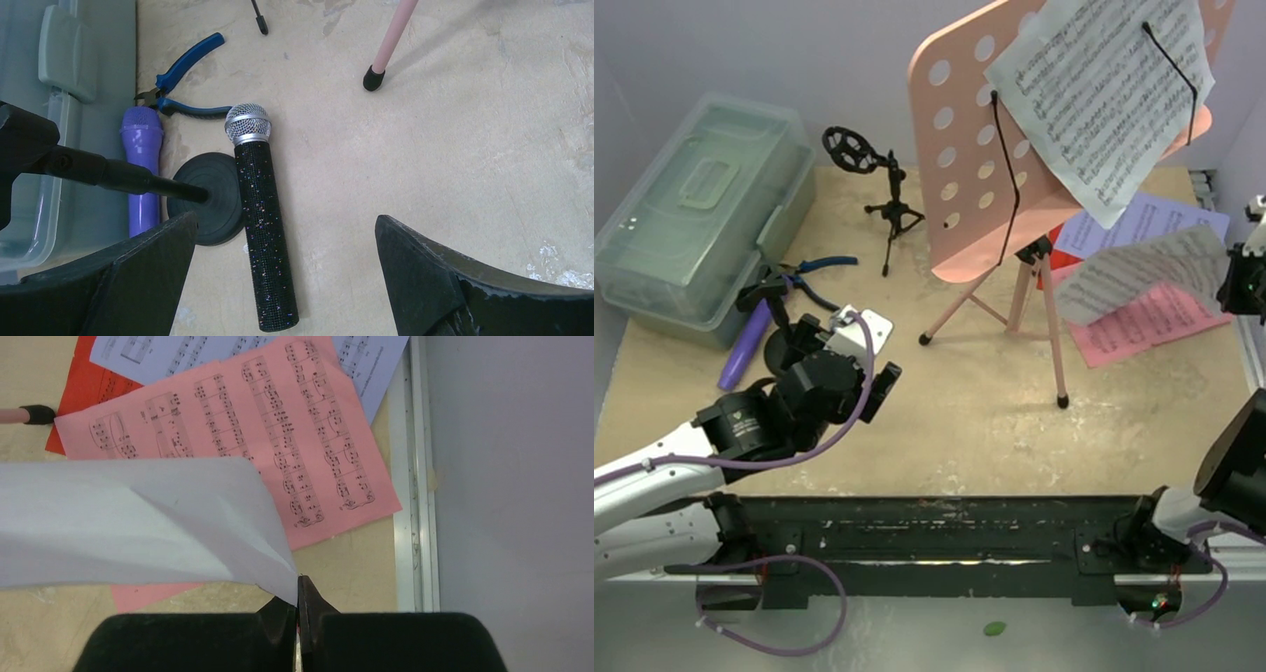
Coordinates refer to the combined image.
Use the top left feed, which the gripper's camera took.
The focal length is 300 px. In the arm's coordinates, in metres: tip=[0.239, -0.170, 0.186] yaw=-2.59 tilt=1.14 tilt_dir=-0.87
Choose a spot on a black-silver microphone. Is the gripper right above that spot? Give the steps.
Black-silver microphone: pixel (262, 217)
Going straight down, the gripper lands at: (343, 238)
Gap right in the image ≈ -0.073 m
Gap up in the image ≈ 0.019 m
Image right, in the arm's axes = (cos(yaw), sin(yaw)) = (cos(-2.59), sin(-2.59)) = (-0.852, -0.524)
Image up, in the arm's axes = (-sin(yaw), cos(yaw)) = (0.524, -0.852)
Move = gap right × image right + gap up × image up = -0.073 × (-0.852, -0.524) + 0.019 × (0.524, -0.852) = (0.072, 0.022) m
Goal = tip + move = (0.239, -0.170) + (0.072, 0.022) = (0.311, -0.148) m
Length of the move = √(0.072² + 0.022²) = 0.075 m
Lined up (within 0.02 m)? 0.075 ≥ 0.02, so no
